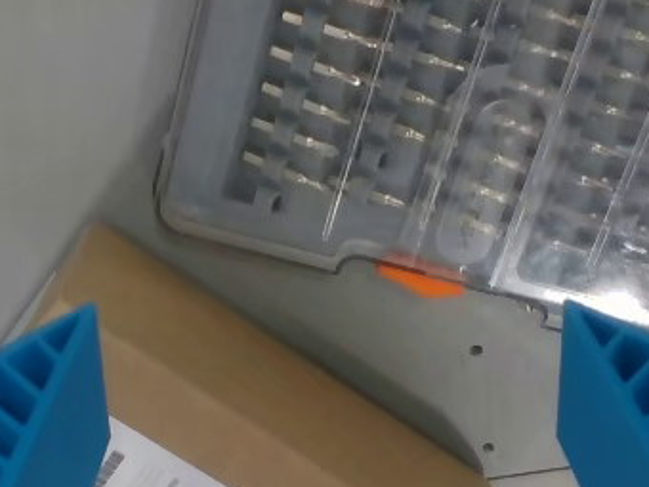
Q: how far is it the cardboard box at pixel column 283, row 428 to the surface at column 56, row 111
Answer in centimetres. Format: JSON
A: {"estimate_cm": 11.1}
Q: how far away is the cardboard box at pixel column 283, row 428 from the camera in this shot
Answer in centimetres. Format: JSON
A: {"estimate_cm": 31.0}
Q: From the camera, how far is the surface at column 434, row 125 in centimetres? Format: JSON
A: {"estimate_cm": 31.8}
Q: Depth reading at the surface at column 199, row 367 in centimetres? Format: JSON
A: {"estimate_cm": 30.6}
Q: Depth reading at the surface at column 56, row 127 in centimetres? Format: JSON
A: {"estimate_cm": 33.4}
